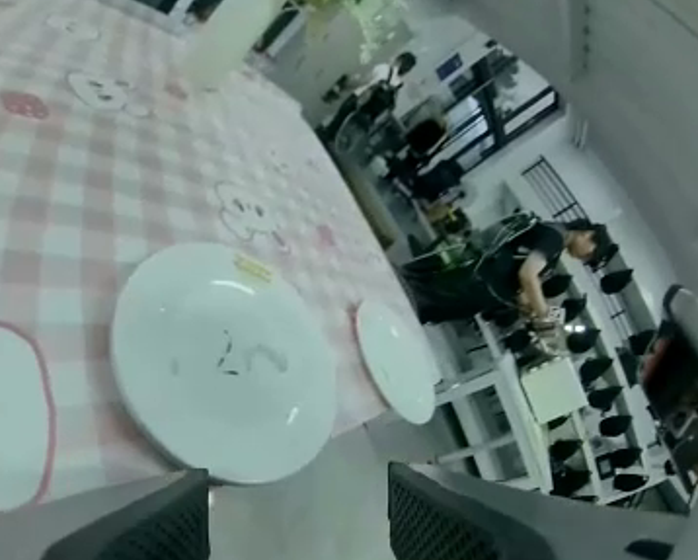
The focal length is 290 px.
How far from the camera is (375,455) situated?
1384 millimetres

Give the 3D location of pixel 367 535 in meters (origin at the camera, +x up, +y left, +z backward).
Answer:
(-1.123, -0.129, -1.037)

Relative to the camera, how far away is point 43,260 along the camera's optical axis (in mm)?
102

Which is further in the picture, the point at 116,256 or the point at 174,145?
the point at 174,145

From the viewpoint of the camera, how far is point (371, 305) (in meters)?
0.377

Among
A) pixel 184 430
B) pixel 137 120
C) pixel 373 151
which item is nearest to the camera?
pixel 184 430

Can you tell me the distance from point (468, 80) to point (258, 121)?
5633mm

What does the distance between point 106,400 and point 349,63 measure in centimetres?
389.8

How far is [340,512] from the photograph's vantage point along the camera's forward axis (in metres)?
1.006

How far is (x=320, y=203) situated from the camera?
442mm

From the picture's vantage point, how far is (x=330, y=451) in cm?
116.6

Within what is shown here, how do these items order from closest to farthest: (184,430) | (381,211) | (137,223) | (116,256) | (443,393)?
(184,430) < (116,256) < (137,223) < (443,393) < (381,211)

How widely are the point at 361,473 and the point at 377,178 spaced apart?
412.2 centimetres

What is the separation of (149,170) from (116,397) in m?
0.180

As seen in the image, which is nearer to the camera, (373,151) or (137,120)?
(137,120)

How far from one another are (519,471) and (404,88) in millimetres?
4990

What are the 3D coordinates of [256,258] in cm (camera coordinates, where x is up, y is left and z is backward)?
(2.0, 7.9, -24.7)

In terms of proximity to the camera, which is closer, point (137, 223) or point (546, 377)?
point (137, 223)

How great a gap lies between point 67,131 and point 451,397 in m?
1.477

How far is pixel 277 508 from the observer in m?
0.813

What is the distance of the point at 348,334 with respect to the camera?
298mm

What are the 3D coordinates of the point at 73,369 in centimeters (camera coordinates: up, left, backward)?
(-3.6, 12.0, -9.1)

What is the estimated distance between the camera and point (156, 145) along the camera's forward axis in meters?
0.222
